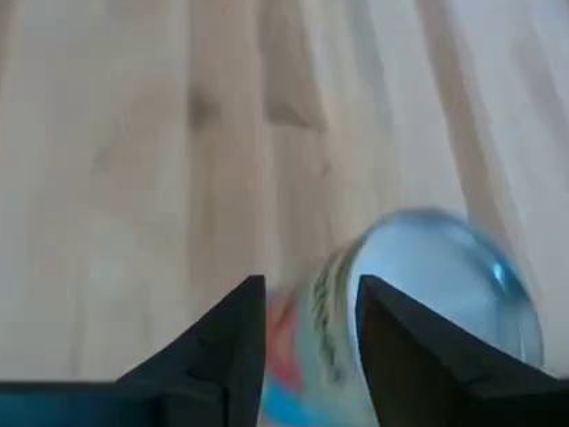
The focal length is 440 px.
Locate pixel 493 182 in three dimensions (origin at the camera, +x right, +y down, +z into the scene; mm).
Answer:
(135, -20, 294)

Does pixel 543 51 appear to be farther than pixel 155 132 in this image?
Yes

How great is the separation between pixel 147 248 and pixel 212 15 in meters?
0.150

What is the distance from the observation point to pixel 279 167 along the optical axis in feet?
0.783

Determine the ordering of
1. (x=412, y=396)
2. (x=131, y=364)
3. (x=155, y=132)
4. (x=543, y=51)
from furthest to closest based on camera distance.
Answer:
(x=543, y=51) > (x=155, y=132) > (x=131, y=364) > (x=412, y=396)

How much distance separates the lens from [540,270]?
27.8 cm

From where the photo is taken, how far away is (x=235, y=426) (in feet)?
0.202

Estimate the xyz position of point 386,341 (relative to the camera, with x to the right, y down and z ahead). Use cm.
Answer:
(1.9, 2.4, 8.5)

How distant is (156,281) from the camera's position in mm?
192

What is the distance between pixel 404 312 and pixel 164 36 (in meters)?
0.219

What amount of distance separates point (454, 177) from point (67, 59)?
231 millimetres

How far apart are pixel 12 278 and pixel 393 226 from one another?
14.8cm

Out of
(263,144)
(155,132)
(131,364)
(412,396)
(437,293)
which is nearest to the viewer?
(412,396)

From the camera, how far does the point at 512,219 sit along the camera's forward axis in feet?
0.940

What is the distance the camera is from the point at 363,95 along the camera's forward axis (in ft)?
0.927

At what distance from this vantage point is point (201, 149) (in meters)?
0.226

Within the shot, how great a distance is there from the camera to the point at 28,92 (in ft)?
0.672

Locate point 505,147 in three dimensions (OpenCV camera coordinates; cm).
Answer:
(15.2, -4.6, 31.2)

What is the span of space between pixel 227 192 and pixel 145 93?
6.7cm

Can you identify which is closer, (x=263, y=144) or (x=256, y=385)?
(x=256, y=385)

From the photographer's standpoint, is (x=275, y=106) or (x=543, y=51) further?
(x=543, y=51)

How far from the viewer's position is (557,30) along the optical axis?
39.9cm

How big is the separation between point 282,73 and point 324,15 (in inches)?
2.56
